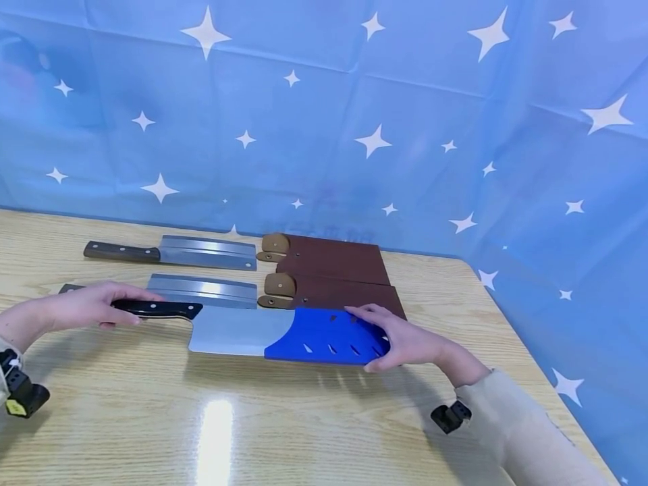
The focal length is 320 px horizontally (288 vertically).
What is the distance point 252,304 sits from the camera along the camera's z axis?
1.679 feet

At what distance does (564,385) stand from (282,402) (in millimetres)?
471

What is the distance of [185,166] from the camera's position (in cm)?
52.9

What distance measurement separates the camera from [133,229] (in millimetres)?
559

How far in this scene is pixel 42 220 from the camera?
0.52 metres

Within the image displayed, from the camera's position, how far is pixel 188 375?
40.3cm

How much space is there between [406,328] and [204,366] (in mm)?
277

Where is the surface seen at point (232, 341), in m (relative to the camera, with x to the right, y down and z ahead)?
(-0.115, 0.137, 0.388)

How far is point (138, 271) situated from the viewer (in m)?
0.49

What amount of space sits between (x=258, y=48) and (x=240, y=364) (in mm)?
492

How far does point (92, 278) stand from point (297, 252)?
1.168 feet

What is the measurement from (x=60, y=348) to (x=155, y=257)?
19.6 cm

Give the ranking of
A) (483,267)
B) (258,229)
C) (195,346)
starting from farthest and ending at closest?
(483,267) > (258,229) > (195,346)

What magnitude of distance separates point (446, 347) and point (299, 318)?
0.19 meters

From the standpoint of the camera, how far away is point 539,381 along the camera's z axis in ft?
1.87

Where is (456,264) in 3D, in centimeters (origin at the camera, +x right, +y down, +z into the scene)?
(29.6, 5.5, 76.2)

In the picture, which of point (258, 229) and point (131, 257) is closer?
point (131, 257)

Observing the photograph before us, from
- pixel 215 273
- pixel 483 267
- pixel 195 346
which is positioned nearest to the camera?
pixel 195 346

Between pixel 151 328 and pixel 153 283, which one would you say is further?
pixel 153 283

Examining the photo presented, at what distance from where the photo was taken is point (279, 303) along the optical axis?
0.53 meters

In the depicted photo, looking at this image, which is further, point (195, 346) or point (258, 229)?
point (258, 229)

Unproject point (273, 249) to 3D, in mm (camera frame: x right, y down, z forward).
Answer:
(-102, 15, 625)

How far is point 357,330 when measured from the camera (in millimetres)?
457
